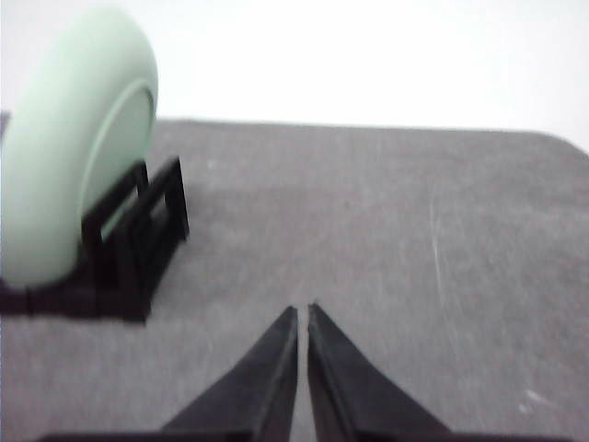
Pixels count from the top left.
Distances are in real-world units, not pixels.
straight-line distance the spot at column 239, row 149 to the spot at column 178, row 182 - 9.3 in.
sensor-to-spot at column 239, row 149 distance - 23.0 in.
farther one between the spot at column 173, row 28 and the spot at column 178, row 182 - The spot at column 173, row 28.
nearest to cam (the spot at column 484, row 238|the spot at column 487, row 152) - The spot at column 484, row 238.
straight-line distance the spot at column 147, row 199 to the spot at column 487, row 152 - 19.9 in.
